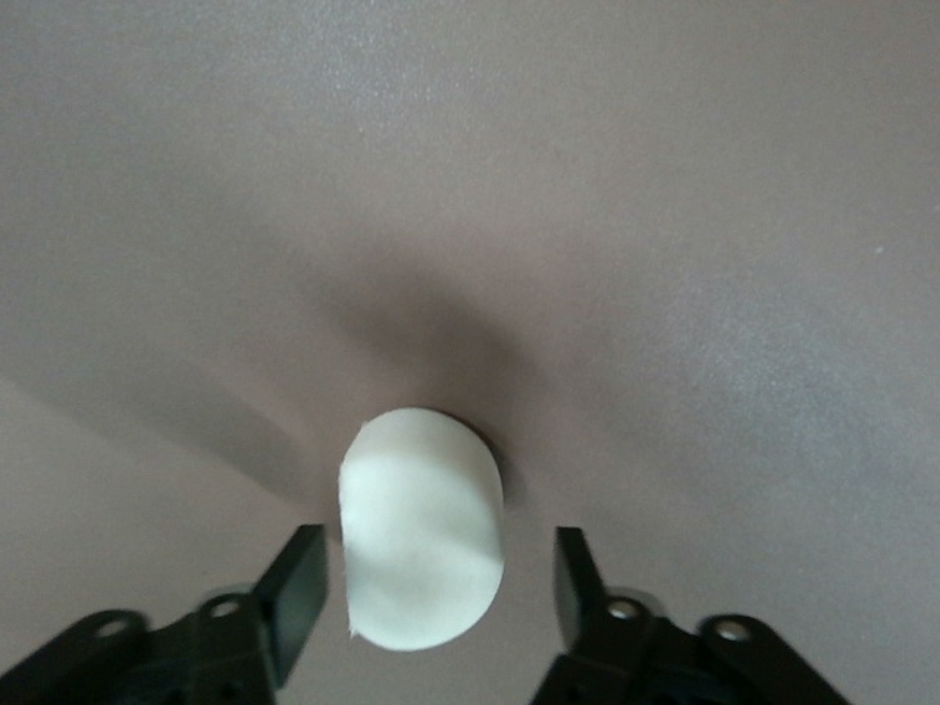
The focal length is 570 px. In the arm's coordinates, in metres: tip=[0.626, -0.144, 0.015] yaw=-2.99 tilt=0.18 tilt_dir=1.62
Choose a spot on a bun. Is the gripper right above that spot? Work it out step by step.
Bun: pixel (423, 529)
Going straight down, the gripper lands at: (438, 574)
Error right in the picture: about -0.002 m
Error up in the picture: about 0.026 m
Picture right, in the arm's axes = (cos(yaw), sin(yaw)) = (cos(-2.99), sin(-2.99)) = (-0.989, -0.151)
Picture up, in the arm's axes = (-sin(yaw), cos(yaw)) = (0.151, -0.989)
Move = error right * picture right + error up * picture up = -0.002 * (-0.989, -0.151) + 0.026 * (0.151, -0.989) = (0.006, -0.025) m
Goal = tip + move = (0.626, -0.144) + (0.006, -0.025) = (0.632, -0.169) m
Length of the move = sqrt(0.006^2 + (-0.025)^2) = 0.026 m
Lined up (within 0.02 m)? 0.026 >= 0.02, so no
